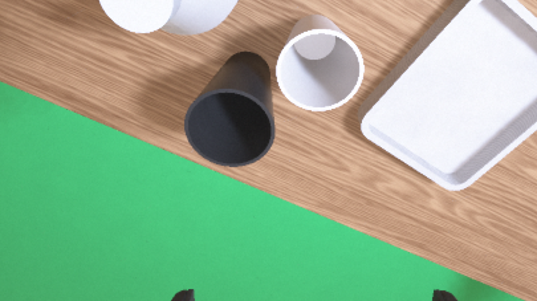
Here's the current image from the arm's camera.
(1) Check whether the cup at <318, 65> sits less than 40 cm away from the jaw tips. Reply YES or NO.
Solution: YES
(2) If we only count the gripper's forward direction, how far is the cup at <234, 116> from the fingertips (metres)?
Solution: 0.241 m
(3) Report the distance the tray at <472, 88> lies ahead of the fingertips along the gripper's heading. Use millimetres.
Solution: 277 mm
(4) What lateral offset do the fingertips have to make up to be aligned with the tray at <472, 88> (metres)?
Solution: 0.187 m right
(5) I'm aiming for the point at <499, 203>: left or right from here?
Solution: Right
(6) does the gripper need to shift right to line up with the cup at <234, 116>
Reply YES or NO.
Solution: NO
